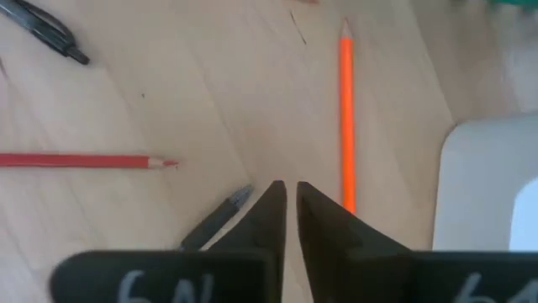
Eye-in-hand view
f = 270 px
- In the picture from the camera on the wrist, what's the up/down difference between the orange pencil @ (346, 40) and the gripper's direction line?
- up: 2.4 inches
- In the picture from the camera on the wrist, what's the up/down difference between the black pen @ (30, 17) and the gripper's direction line?
- up: 2.8 inches
- Compared with the jaws, is the orange pencil @ (346, 40) on the left or the right?
- right
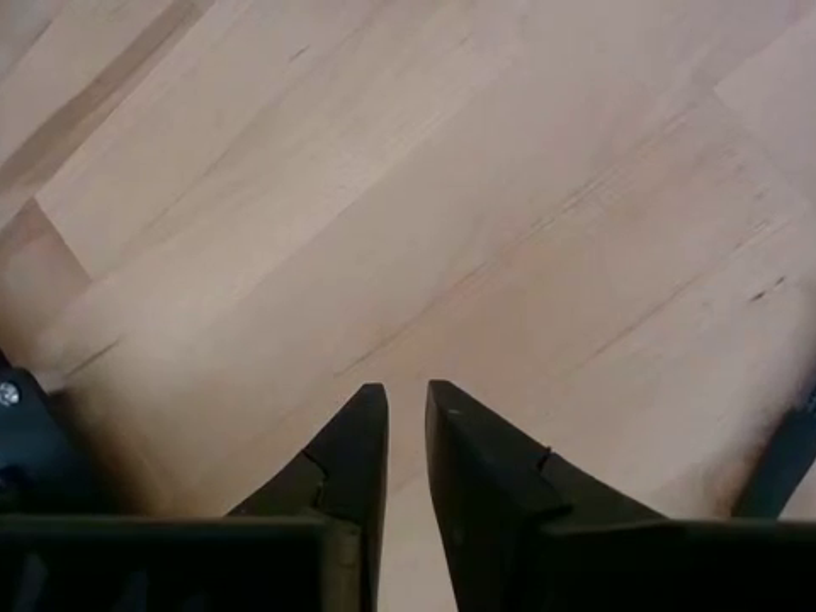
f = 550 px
- In the picture from the camera on the wrist, what's the up/down difference between the black pen and the gripper's direction line?
- down: 1.7 inches
- Compared with the jaws, is the black pen on the left or the right?
- right
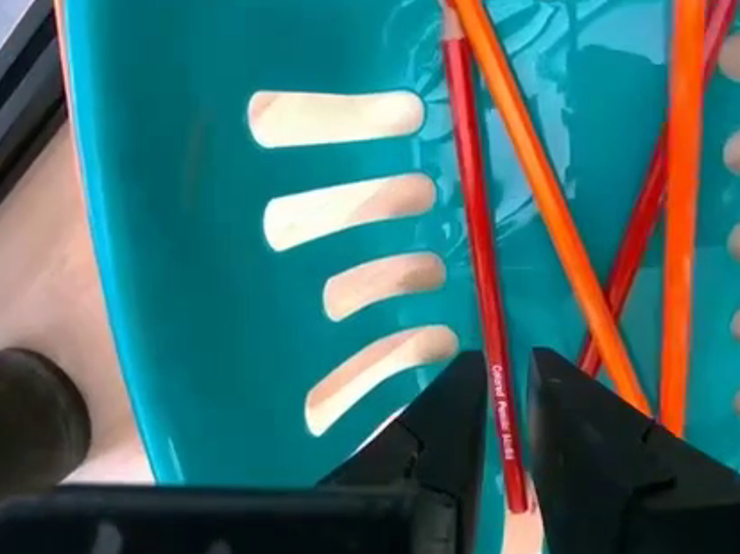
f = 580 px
- In the picture from the camera on the wrist, what's the up/down difference between the red pencil @ (722, 0) and the gripper's direction line?
- up: 2.9 inches
- Compared with the jaws, is the red pencil @ (722, 0) on the left or the right?
- right
